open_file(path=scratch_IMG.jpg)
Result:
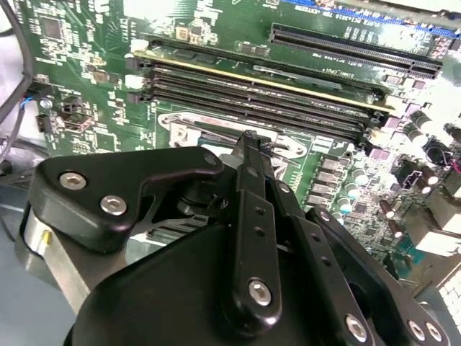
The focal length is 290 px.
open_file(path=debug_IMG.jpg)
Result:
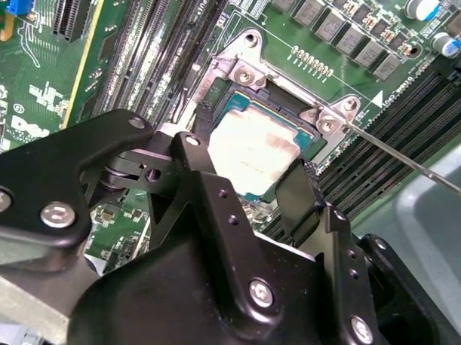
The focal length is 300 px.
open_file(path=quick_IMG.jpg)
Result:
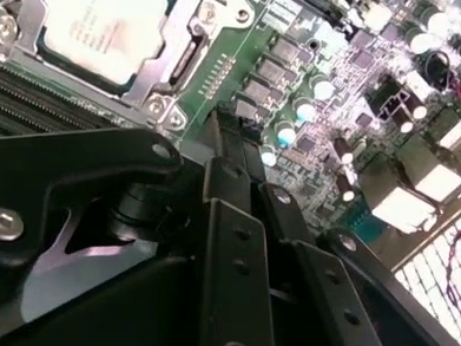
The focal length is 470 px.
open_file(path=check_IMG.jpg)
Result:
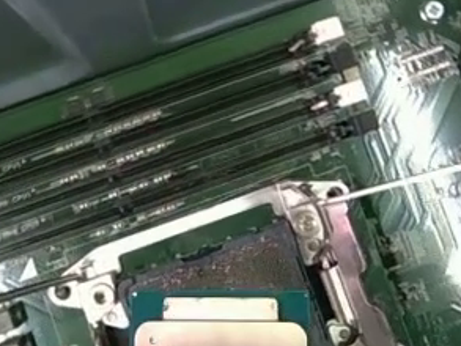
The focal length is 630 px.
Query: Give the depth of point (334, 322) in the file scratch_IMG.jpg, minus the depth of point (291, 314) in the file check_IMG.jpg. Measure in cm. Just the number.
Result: -9.7
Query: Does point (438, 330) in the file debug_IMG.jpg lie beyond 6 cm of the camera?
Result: Yes
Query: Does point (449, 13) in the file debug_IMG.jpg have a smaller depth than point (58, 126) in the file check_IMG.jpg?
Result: Yes
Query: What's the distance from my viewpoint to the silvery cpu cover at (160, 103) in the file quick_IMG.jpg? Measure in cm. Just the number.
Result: 20.2
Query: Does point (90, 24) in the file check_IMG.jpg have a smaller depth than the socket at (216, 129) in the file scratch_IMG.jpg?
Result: Yes
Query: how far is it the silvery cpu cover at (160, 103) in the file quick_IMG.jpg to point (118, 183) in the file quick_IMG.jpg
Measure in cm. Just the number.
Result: 10.8
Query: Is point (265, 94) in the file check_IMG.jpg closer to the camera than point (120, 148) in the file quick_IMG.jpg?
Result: No
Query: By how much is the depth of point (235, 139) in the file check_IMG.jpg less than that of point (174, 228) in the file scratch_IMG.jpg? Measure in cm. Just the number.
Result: 4.4
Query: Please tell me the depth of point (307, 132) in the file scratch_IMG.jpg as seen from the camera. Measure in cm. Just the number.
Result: 18.0
